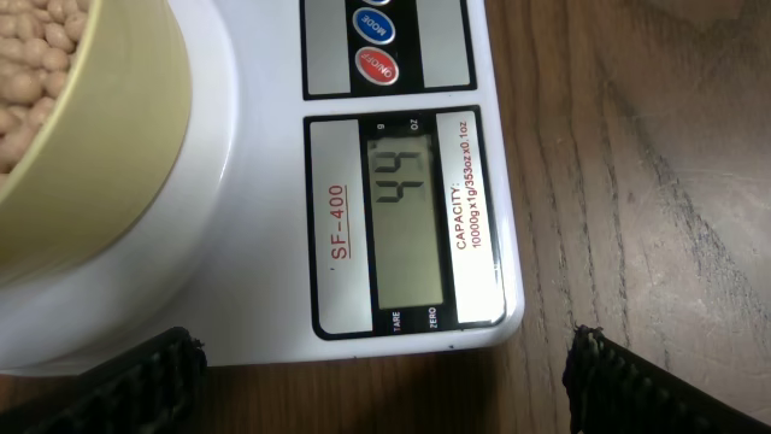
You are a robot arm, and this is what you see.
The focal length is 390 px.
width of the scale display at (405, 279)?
5.5 centimeters.
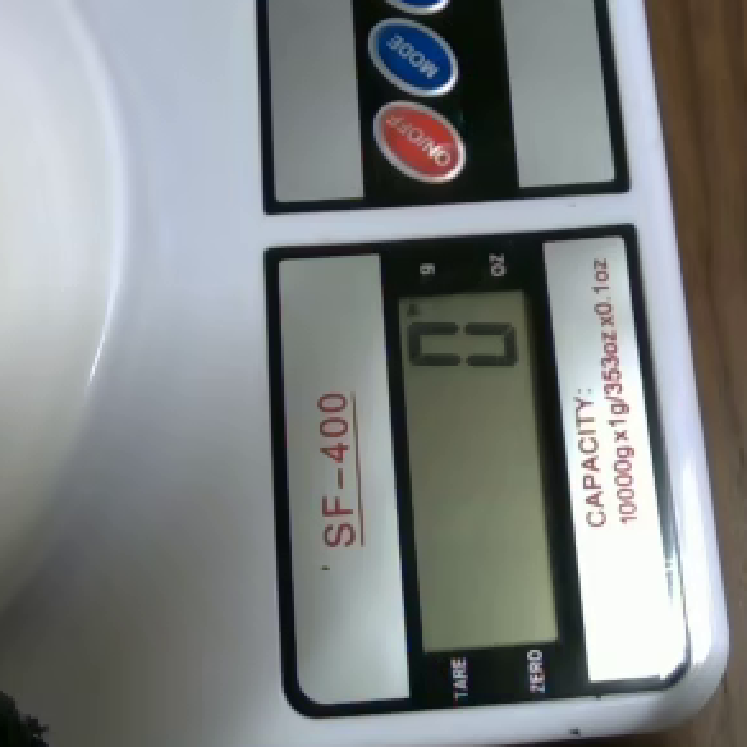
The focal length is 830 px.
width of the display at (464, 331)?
1.9 centimeters.
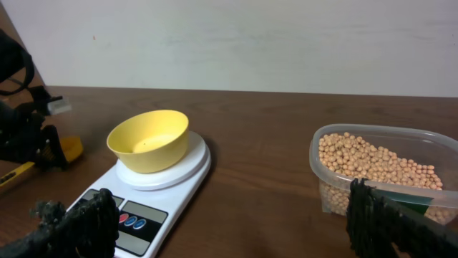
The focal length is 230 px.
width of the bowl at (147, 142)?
9.9 centimeters.
